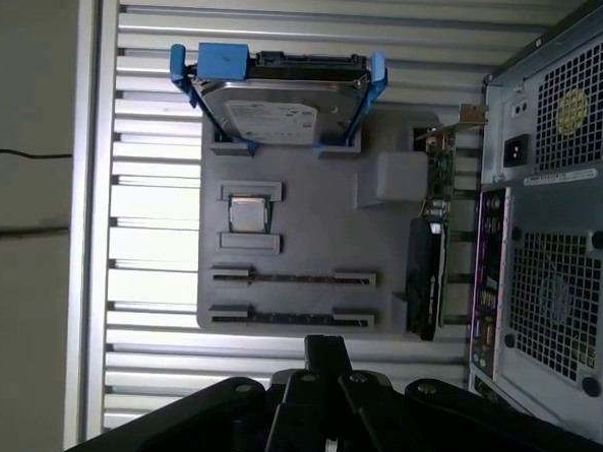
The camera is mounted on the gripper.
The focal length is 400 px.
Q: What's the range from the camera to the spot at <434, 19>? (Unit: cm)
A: 37.1
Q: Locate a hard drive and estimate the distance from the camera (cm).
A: <281, 113>, 26.6 cm
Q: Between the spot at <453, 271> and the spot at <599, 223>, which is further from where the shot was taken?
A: spot at <453, 271>
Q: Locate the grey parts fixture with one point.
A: <306, 195>
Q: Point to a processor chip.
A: <247, 215>
